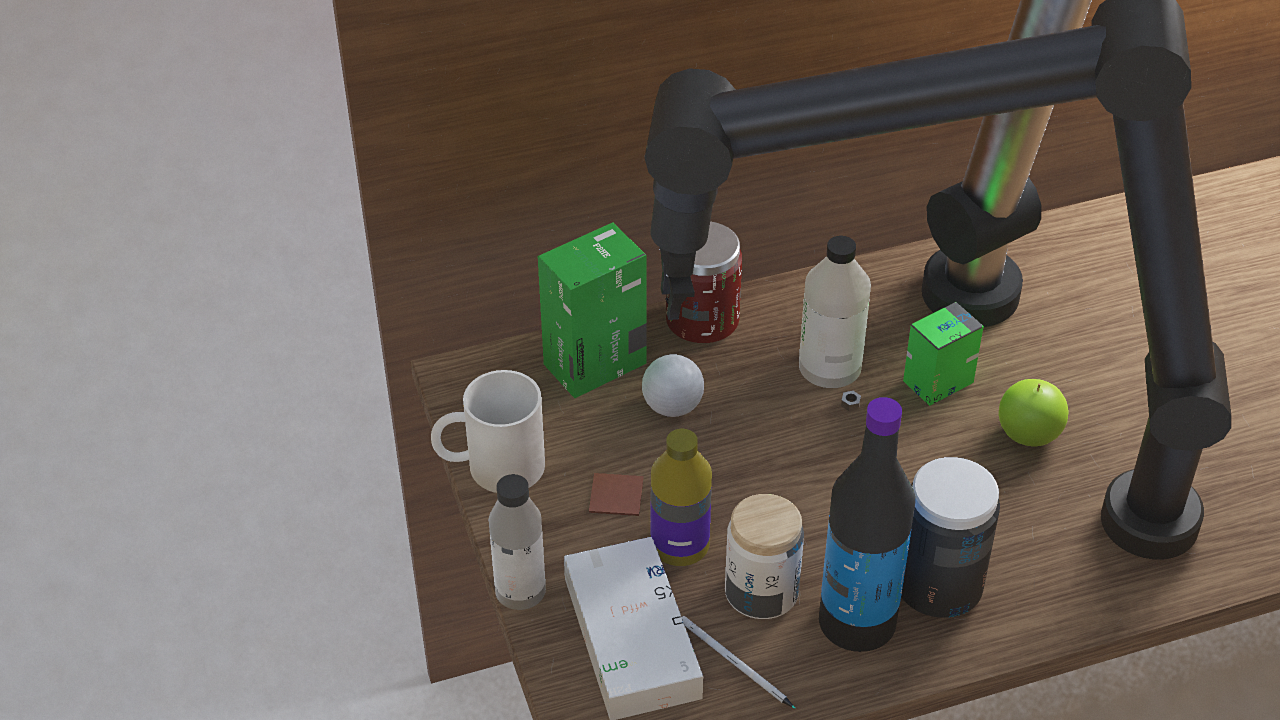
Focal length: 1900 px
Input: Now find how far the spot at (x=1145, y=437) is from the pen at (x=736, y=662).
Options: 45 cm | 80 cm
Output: 45 cm
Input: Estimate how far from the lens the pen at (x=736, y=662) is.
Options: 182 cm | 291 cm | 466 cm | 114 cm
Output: 182 cm
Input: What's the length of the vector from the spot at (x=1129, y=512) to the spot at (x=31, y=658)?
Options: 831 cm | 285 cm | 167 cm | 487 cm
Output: 167 cm
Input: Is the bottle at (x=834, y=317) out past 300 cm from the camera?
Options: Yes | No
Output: No
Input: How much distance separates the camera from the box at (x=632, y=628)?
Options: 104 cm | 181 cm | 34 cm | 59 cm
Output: 181 cm
